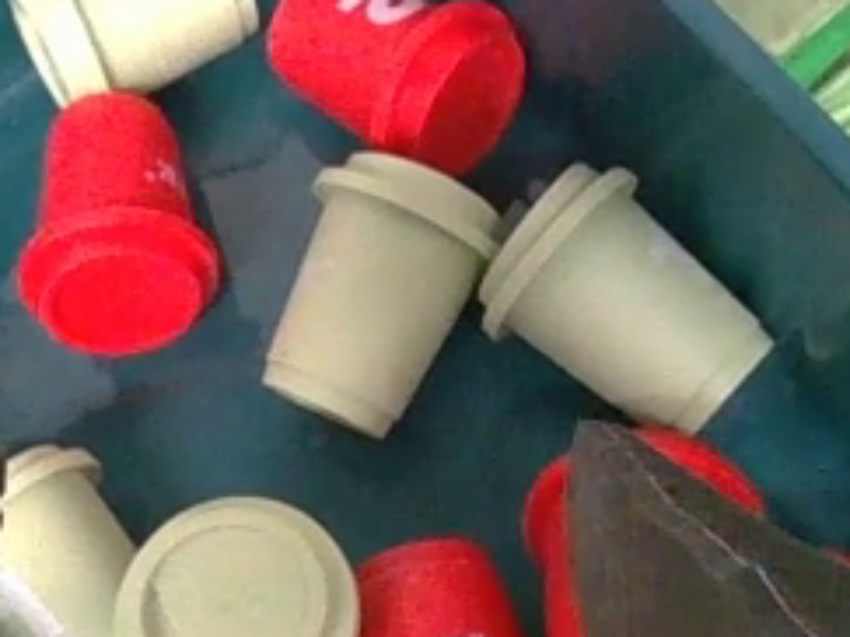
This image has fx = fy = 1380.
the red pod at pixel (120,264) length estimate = 4.8 centimeters
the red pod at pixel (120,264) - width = 2.9 centimeters
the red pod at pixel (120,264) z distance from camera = 24.8 centimeters
